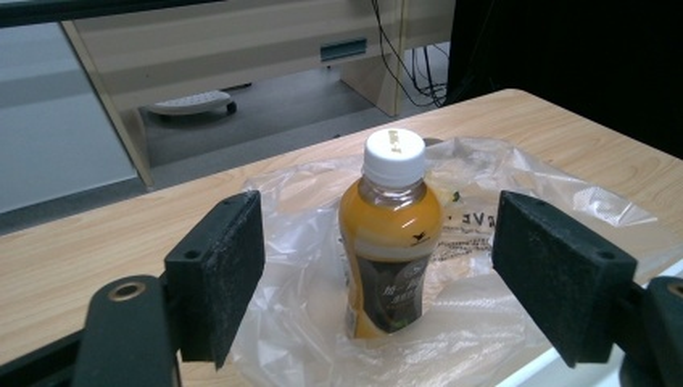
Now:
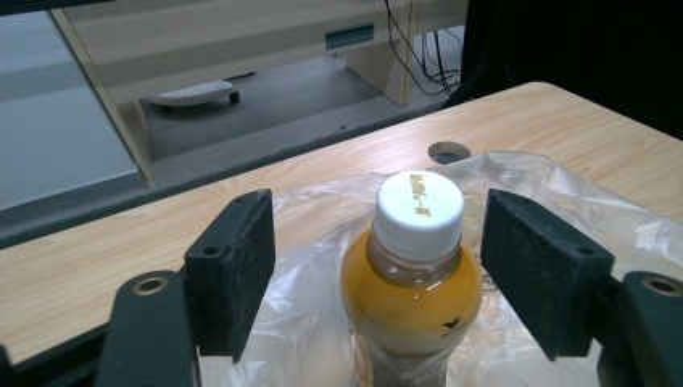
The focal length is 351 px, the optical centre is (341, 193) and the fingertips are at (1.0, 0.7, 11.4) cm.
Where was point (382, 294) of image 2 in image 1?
[368, 215]
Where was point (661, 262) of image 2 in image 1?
[592, 219]
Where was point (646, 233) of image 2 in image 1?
[582, 198]
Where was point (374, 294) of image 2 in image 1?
[363, 216]
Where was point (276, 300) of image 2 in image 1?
[284, 249]
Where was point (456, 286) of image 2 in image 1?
[423, 210]
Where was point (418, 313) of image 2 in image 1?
[394, 226]
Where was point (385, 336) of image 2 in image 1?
[371, 249]
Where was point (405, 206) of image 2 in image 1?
[384, 148]
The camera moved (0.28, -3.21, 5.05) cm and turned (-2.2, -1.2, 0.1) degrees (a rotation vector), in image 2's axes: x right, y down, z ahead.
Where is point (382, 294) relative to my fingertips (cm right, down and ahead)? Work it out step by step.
Match in image 1: (368, 215)
Lens distortion: small
With the camera's turn undone = (368, 215) rotated by (2.2, 1.2, -0.1) degrees = (375, 201)
Disparity in y = 201 - 294 = -93 px
Pixels from centre = 201 - 193 = 8 px
Depth = (focal length * move down - pixels from centre * move ahead) / disparity = (351 * (-3.21) - 8 * 5.05) / (-93) = (-1126.71 - 40.4) / (-93) = -1167.11 / (-93) = 12.5 cm
Right of the camera = (x - centre x) * depth / focal length = (382 - 341) * 12.5 / 351 = 1.5 cm
Down from the camera = (y - centre y) * depth / focal length = (294 - 193) * 12.5 / 351 = 3.6 cm
Offset = (right, down, depth) - fingertips = (1.5, 3.6, 12.5) - (1.0, 0.7, 11.4) = (0.5, 2.9, 1.1) cm
Between the fingers? no
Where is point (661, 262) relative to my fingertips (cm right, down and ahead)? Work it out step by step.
Match in image 1: (592, 219)
Lens distortion: small
With the camera's turn undone = (592, 219) rotated by (2.2, 1.2, -0.1) degrees = (603, 205)
Disparity in x = 603 - 661 = -58 px
Pixels from centre = 603 - 341 = 262 px
Depth = (focal length * move right - pixels from centre * move ahead) / disparity = (351 * 0.28 - 262 * 5.05) / (-58) = (98.28 - 1323.1) / (-58) = -1224.82 / (-58) = 21.1 cm
Right of the camera: about 19.4 cm
Down from the camera: about 4.1 cm
Offset = (right, down, depth) - fingertips = (19.4, 4.1, 21.1) - (1.0, 0.7, 11.4) = (18.4, 3.4, 9.7) cm
Between the fingers? no
